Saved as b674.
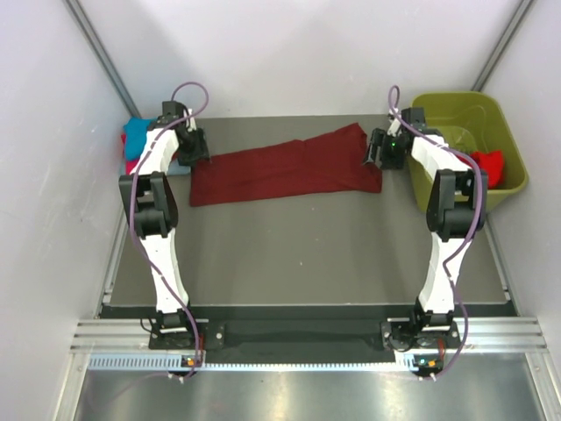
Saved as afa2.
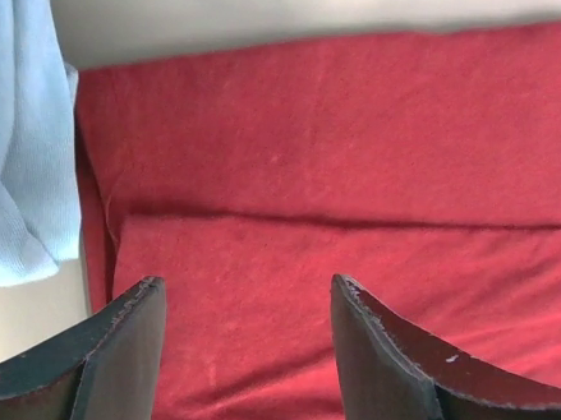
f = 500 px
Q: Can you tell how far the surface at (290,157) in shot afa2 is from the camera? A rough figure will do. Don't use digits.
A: Nineteen centimetres
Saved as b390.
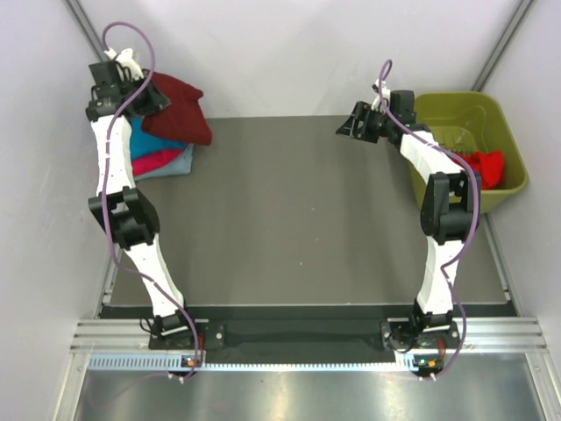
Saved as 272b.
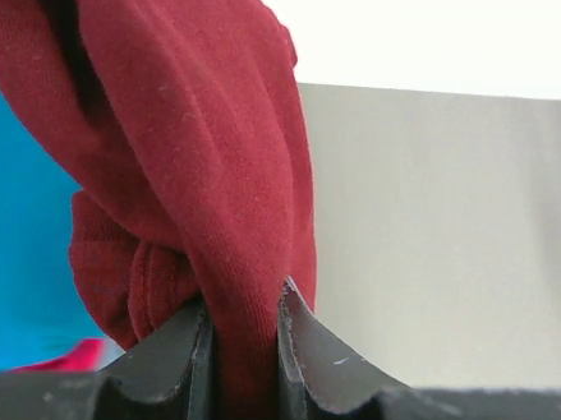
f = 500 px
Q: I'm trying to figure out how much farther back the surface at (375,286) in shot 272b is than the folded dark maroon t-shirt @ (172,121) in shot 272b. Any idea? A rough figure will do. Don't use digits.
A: Thirty-seven centimetres
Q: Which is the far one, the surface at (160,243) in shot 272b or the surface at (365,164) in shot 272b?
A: The surface at (365,164) in shot 272b
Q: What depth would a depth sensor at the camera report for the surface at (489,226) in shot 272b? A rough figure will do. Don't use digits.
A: Fifty-four centimetres
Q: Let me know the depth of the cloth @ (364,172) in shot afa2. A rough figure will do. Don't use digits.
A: Twenty centimetres
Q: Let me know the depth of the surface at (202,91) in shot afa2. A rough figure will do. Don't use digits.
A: Seventeen centimetres
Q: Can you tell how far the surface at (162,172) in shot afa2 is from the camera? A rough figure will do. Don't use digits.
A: Eighteen centimetres
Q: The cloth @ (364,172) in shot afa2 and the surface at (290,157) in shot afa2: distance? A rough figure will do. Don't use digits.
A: Three centimetres
